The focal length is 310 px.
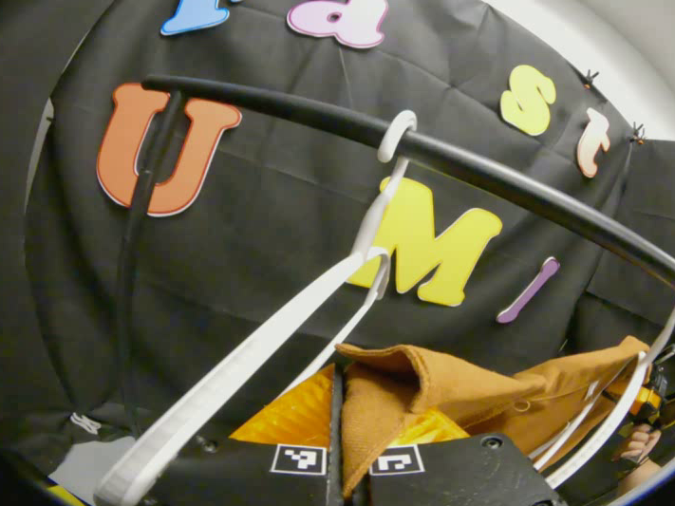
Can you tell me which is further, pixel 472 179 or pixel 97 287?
pixel 97 287

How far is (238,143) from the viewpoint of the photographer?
517 millimetres

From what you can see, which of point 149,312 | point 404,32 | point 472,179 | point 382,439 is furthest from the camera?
point 149,312

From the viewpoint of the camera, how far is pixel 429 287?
0.672 metres

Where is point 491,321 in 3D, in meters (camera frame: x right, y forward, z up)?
(0.426, 0.753, -0.223)

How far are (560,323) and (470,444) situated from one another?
105.0 cm

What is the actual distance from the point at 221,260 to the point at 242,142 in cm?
26.6

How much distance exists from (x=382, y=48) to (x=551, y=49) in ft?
1.841

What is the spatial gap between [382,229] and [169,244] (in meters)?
0.439

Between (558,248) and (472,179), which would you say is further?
(558,248)

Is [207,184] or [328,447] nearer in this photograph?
[328,447]

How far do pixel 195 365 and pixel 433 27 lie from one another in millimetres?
1111

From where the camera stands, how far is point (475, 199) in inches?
24.82

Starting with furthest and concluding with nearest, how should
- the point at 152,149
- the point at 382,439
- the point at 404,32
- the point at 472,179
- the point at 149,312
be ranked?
the point at 149,312 > the point at 404,32 > the point at 152,149 > the point at 472,179 > the point at 382,439

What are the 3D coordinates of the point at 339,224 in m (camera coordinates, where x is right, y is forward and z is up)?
(0.004, 0.601, 0.064)

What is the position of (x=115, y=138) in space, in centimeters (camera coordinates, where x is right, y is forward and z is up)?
(-46.1, 45.7, 25.7)

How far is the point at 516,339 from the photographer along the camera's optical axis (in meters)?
0.789

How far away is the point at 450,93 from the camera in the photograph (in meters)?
0.549

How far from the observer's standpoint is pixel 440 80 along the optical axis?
1.757 ft

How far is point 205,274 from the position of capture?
588 millimetres

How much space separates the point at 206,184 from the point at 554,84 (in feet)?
3.104

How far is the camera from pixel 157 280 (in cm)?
57.5

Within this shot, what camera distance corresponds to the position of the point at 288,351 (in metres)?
0.672
